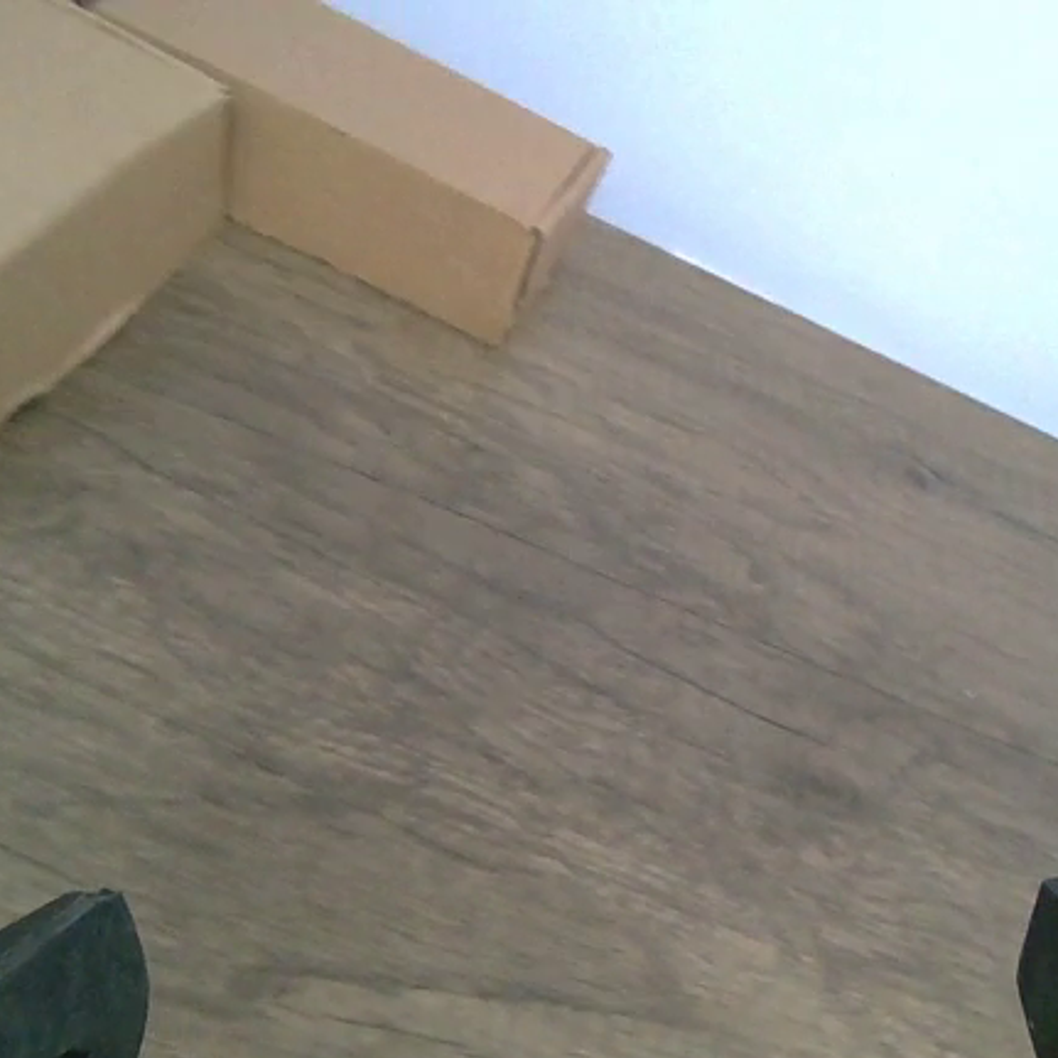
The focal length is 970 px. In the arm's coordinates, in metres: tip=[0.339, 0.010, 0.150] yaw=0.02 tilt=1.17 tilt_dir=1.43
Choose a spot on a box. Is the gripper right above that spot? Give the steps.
Box: at (8, 165)
Where the gripper would land: below the picture
Error right in the picture: about -0.139 m
Error up in the picture: about 0.231 m
Picture right, in the arm's axes = (cos(yaw), sin(yaw)) = (cos(0.02), sin(0.02)) = (1.000, 0.020)
Picture up, in the arm's axes = (-sin(yaw), cos(yaw)) = (-0.020, 1.000)
Move = error right * picture right + error up * picture up = -0.139 * (1.000, 0.020) + 0.231 * (-0.020, 1.000) = (-0.144, 0.228) m
Target = tip + move = (0.339, 0.010) + (-0.144, 0.228) = (0.195, 0.238) m
Distance to move = sqrt((-0.144)^2 + 0.228^2) = 0.270 m
Lined up (within 0.02 m)? 0.270 >= 0.02, so no
